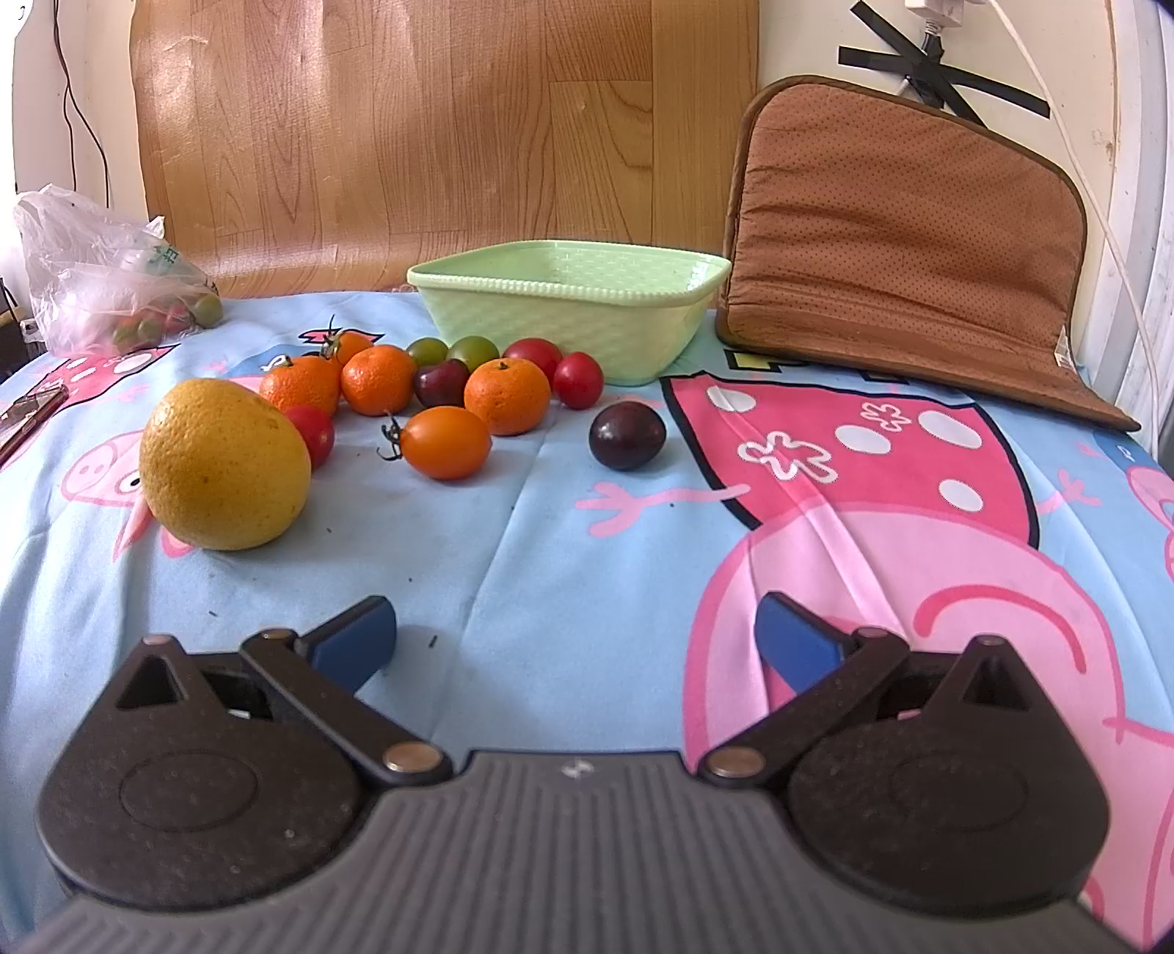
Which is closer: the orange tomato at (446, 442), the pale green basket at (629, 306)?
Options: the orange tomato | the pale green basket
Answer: the orange tomato
